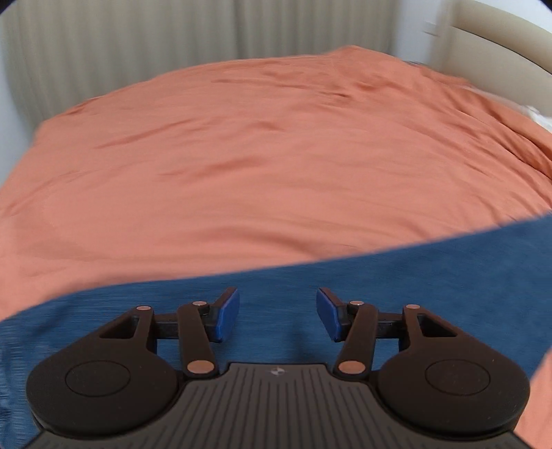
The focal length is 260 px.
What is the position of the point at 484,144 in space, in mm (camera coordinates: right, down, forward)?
(544, -232, 490)

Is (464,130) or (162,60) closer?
(464,130)

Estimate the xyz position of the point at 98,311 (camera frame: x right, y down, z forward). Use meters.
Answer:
(-0.174, 0.076, 0.193)

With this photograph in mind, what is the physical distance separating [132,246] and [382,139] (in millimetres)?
466

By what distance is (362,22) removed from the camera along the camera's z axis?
4.148ft

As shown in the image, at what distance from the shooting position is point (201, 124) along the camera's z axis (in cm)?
46.6

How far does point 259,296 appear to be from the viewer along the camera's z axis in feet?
0.766

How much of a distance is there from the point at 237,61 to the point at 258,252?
0.810 metres

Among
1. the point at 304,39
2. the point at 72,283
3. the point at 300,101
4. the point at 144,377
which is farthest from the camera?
the point at 304,39

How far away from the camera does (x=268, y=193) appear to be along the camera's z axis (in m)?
0.339

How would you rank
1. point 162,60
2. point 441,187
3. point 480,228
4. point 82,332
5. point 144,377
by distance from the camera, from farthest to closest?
point 162,60, point 441,187, point 480,228, point 82,332, point 144,377

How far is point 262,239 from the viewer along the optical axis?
288 millimetres

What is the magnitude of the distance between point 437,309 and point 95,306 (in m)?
0.352

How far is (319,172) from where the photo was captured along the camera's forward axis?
37.6 cm

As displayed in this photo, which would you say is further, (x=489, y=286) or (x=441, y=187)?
(x=441, y=187)

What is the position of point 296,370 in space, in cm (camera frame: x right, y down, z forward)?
(0.5, 3.6, 6.0)

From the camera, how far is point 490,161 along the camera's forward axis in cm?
43.7

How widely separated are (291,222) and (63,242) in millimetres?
309

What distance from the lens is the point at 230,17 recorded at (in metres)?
0.980

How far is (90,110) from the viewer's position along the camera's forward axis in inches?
24.28

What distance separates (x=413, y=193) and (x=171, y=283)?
13.80 inches

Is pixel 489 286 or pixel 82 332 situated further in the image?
pixel 489 286

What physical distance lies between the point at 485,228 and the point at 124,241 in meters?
0.512
